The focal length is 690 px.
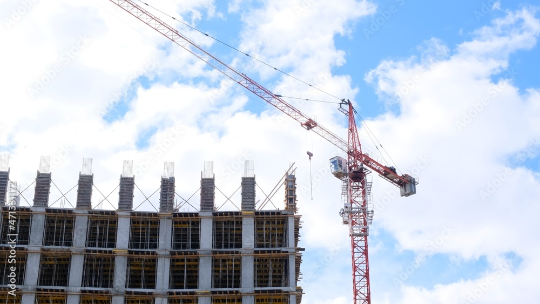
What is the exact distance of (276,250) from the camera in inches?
2301

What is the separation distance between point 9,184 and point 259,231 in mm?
22177

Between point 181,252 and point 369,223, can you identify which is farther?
point 369,223

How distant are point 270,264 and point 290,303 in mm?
3785

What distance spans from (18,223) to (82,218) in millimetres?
5512

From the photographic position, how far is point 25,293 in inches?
2192

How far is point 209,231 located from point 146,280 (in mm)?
8288

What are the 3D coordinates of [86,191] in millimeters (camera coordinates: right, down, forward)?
(-15926, 3471, 60094)

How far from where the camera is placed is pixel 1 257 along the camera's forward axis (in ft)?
190

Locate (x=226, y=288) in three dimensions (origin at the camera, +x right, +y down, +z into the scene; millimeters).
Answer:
(-3596, 11301, 57219)

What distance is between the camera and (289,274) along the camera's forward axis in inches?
2276

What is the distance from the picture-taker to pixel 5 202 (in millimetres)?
59188

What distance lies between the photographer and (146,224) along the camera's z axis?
197ft

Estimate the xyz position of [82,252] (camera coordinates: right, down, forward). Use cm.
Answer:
(-1564, 842, 5766)

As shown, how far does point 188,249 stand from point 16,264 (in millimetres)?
14512

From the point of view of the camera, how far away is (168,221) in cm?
5981

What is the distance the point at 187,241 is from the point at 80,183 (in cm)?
1060

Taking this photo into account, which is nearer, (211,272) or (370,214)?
(211,272)

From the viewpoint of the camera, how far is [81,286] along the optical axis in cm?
5659

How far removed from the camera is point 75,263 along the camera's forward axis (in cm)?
5741

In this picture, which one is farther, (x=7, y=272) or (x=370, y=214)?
(x=370, y=214)
